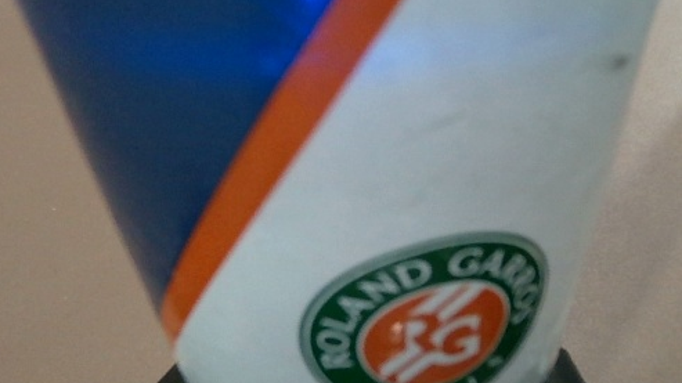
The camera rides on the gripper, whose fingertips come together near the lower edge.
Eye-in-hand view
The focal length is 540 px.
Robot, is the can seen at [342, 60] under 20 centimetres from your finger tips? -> Yes
